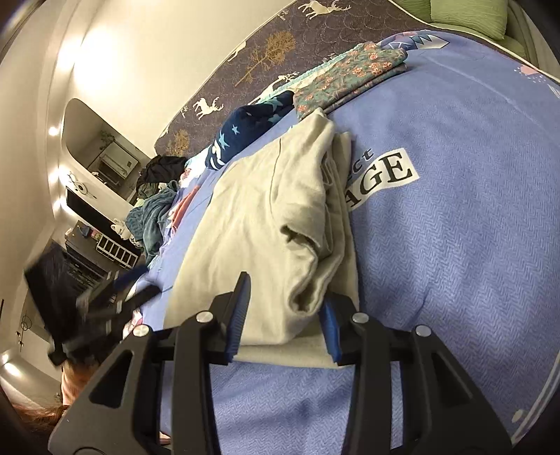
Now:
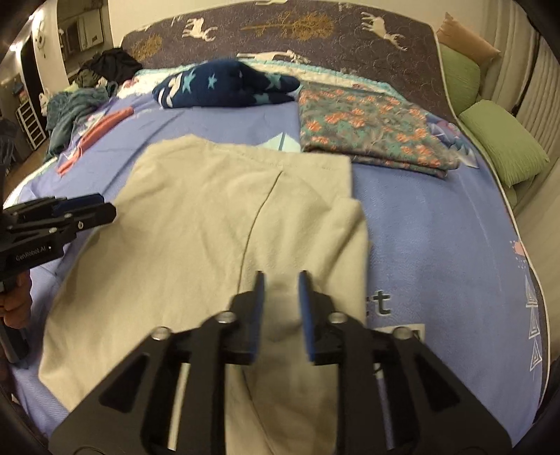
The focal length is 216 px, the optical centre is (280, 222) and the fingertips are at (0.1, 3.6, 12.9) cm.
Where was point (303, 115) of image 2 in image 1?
[296, 108]
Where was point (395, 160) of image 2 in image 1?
[359, 86]
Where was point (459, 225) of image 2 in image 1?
[427, 85]
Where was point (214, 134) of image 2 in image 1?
[249, 153]
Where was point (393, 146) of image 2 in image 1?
[351, 80]
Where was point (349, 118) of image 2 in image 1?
[320, 87]
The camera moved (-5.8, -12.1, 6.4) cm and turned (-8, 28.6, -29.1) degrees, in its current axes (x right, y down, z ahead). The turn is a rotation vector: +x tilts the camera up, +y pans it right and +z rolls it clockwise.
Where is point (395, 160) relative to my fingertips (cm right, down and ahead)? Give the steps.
Match in image 1: (359, 86)
Lens distortion: too large to triangulate
Depth ≈ 22.6 cm
Right of the camera ≈ 13.9 cm
Down from the camera ≈ -7.4 cm
Offset = (right, down, depth) - fingertips = (13.9, -7.4, 22.6) - (0.1, 3.6, 12.9) = (13.8, -11.0, 9.7) cm
Between the fingers? no
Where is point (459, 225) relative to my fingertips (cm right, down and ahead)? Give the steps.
Match in image 1: (427, 85)
Lens distortion: too large to triangulate
Depth ≈ 18.8 cm
Right of the camera ≈ 21.0 cm
Down from the camera ≈ 0.4 cm
Offset = (right, down, depth) - fingertips = (21.0, 0.4, 18.8) - (0.1, 3.6, 12.9) = (20.9, -3.2, 5.9) cm
Between the fingers? no
